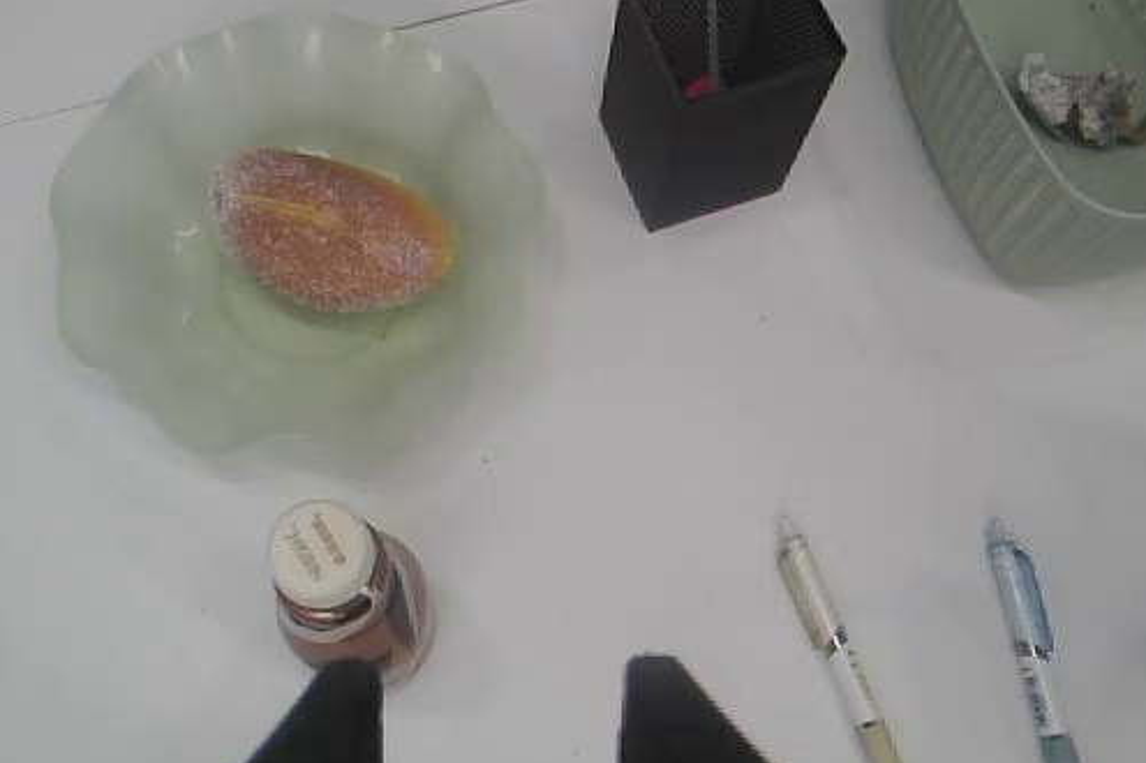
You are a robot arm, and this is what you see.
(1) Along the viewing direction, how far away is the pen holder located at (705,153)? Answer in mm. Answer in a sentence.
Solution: The distance from the camera to the pen holder located at (705,153) is 502 mm.
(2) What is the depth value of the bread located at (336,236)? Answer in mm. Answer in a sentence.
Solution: The photo places the bread located at (336,236) at a depth of 493 mm.
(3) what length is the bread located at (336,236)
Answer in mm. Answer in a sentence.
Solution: The object referred to as the bread located at (336,236) is roughly 111 mm long.
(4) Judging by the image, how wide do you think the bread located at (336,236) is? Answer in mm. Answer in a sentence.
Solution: In reality, the bread located at (336,236) is 66 mm wide.
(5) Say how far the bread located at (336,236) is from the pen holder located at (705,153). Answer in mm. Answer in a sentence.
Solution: Going straight from the bread located at (336,236) to the pen holder located at (705,153) covers 166 mm.
